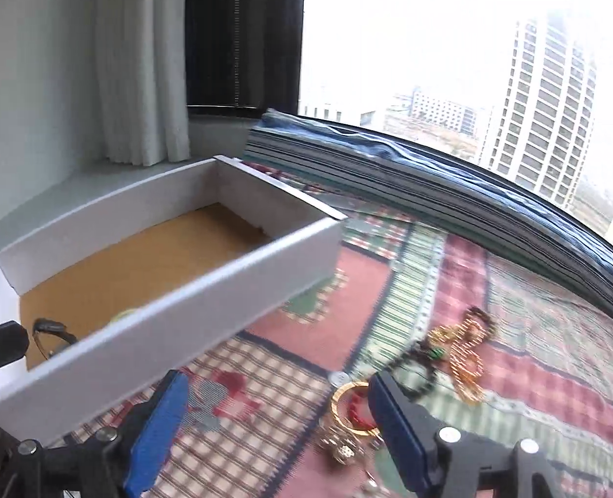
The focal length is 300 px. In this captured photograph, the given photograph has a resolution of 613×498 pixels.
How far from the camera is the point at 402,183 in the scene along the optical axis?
0.624 m

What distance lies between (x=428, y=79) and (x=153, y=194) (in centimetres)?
69.4

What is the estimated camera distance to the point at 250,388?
0.291m

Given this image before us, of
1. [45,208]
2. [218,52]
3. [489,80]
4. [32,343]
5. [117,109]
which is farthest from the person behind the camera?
[218,52]

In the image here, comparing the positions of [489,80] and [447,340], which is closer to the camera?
[447,340]

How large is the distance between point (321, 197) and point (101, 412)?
0.574 meters

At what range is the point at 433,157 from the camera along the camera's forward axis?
658 mm

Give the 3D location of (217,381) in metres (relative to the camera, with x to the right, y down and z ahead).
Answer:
(-0.095, 0.142, 0.291)

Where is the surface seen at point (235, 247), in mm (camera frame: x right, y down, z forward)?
(-118, -4, 489)

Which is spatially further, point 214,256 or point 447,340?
point 214,256

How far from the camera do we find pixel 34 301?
0.334m

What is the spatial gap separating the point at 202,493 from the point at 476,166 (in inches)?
32.43

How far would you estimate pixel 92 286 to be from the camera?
37.9 centimetres

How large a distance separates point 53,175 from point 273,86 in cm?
77.6

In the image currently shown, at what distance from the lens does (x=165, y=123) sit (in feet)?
2.524

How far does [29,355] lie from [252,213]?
1.446 ft

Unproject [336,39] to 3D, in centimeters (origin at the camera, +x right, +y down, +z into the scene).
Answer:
(9.7, -58.3, 67.6)

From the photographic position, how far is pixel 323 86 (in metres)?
0.762

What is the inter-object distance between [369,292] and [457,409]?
0.689 ft

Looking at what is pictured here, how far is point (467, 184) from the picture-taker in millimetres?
571

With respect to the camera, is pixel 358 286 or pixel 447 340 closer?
pixel 447 340

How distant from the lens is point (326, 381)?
309mm

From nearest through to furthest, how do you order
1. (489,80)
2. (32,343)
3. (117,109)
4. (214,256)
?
(32,343) < (214,256) < (489,80) < (117,109)
